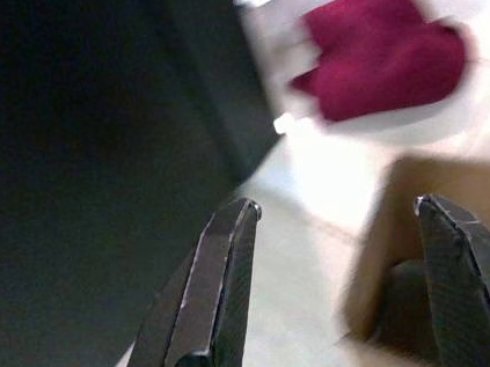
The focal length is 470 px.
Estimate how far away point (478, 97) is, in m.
0.966
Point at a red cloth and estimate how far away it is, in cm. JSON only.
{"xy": [382, 54], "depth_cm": 89.1}
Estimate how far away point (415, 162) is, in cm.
46.7
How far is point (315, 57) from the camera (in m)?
1.035
